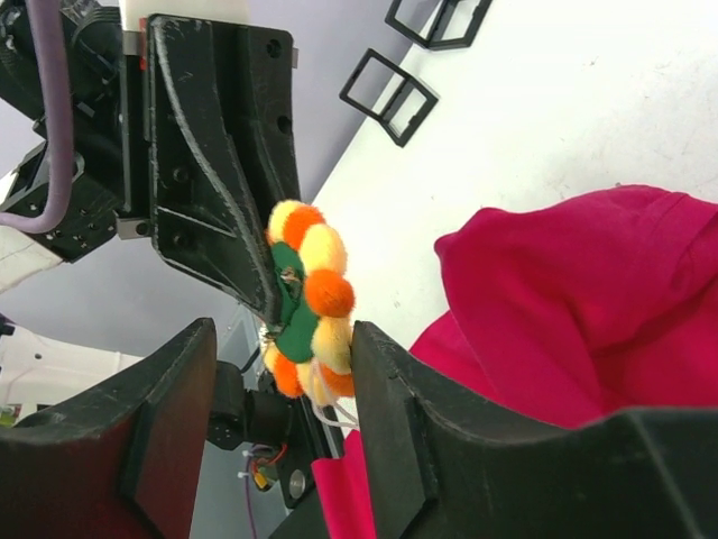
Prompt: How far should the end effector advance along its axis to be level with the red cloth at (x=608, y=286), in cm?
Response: 8.3

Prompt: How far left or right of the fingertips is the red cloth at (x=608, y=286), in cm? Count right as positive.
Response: 18.0

